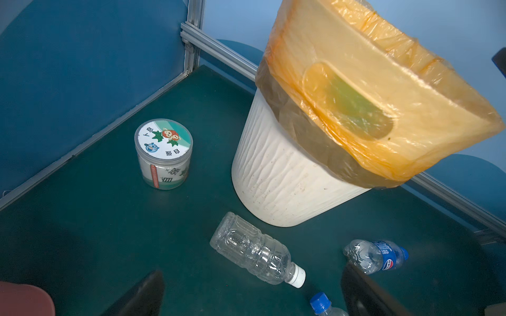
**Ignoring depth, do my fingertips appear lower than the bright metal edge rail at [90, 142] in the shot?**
Yes

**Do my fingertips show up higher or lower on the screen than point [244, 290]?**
Higher

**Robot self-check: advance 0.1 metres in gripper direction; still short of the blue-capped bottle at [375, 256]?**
Yes

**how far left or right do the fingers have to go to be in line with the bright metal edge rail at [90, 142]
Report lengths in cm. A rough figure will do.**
30 centimetres left

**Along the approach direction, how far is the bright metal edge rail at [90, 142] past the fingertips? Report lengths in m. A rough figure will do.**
Approximately 0.26 metres

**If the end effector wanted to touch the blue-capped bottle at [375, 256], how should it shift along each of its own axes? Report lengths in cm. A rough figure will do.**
24 centimetres right / 21 centimetres down / 17 centimetres forward

